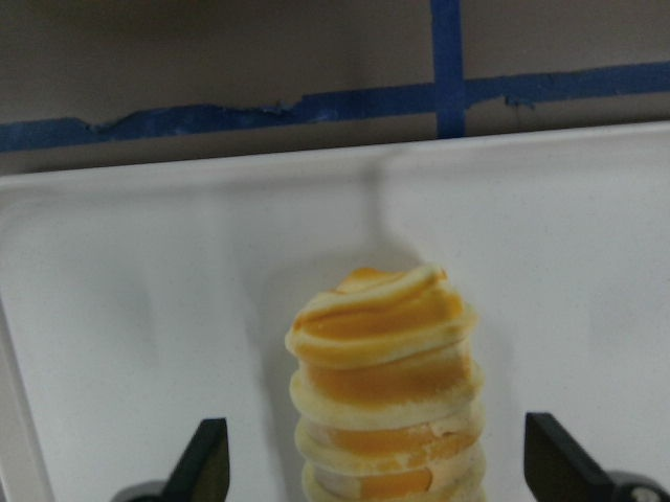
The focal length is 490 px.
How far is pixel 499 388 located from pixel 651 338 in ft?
0.197

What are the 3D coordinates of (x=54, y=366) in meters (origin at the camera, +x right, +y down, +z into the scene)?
(-0.116, 0.048, 0.200)

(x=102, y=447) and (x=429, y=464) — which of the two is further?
(x=102, y=447)

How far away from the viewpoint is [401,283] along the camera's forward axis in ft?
0.514

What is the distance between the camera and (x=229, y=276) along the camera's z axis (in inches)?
7.38

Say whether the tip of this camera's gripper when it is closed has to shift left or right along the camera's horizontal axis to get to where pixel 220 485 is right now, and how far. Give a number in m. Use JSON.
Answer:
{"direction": "left", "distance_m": 0.045}

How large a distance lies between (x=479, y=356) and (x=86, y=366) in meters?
0.159

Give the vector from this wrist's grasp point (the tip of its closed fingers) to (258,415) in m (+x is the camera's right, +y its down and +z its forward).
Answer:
(-0.045, 0.011, 0.042)

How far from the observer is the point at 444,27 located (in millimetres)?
164

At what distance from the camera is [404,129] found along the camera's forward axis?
0.173 m

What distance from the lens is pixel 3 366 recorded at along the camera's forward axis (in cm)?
19.9

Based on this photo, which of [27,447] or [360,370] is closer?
[360,370]

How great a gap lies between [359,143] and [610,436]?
155 millimetres

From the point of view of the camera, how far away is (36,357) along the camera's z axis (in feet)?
0.653

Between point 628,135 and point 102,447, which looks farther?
point 102,447

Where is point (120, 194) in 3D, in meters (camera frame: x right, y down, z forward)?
(-0.080, -0.021, 0.181)

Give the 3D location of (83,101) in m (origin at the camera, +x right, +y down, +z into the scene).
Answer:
(-0.092, -0.054, 0.175)

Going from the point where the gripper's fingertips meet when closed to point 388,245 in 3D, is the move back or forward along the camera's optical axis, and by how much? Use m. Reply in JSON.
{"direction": "forward", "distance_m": 0.022}

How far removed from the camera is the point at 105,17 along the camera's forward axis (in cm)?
16.8

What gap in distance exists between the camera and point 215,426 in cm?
13.8

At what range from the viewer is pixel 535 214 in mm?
177

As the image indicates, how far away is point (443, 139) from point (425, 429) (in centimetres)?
9.9

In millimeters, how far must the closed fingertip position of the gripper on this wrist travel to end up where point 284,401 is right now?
52

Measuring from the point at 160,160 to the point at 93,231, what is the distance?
0.038 metres

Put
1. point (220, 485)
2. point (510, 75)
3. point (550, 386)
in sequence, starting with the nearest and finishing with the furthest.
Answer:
point (220, 485) → point (510, 75) → point (550, 386)

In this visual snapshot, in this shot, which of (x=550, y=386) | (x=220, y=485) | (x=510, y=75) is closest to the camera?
(x=220, y=485)

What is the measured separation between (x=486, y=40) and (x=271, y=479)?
192 millimetres
